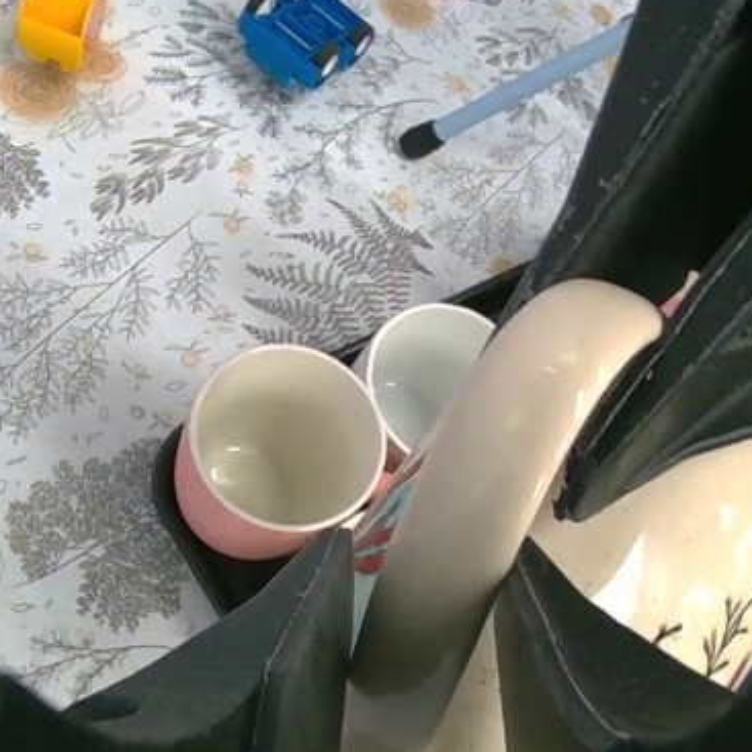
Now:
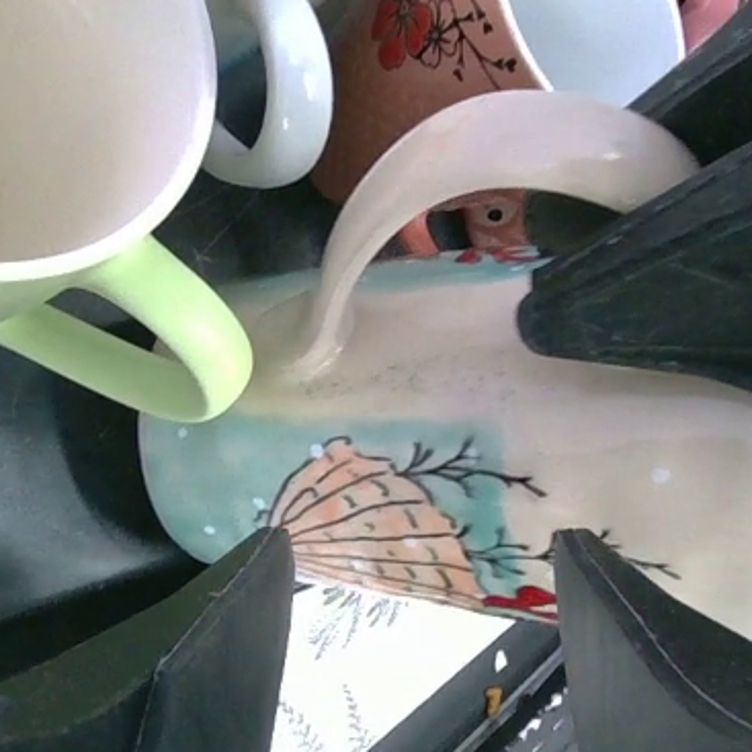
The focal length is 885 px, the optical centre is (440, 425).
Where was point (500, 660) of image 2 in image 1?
hidden
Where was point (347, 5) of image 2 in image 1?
hidden
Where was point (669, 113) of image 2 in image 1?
moved
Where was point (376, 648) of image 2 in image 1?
hidden
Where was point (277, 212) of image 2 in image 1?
hidden
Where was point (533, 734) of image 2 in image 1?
out of view
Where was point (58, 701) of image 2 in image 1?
on the gripper
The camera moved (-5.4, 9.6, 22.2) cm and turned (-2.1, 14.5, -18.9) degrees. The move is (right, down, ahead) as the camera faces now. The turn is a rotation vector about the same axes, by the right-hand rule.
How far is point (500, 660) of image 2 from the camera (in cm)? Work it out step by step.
Same point in image 1: hidden, so can't triangulate
Depth by eye ~ 32.1 cm
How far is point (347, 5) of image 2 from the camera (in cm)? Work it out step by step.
Same point in image 1: hidden, so can't triangulate
Depth by eye ~ 24.1 cm
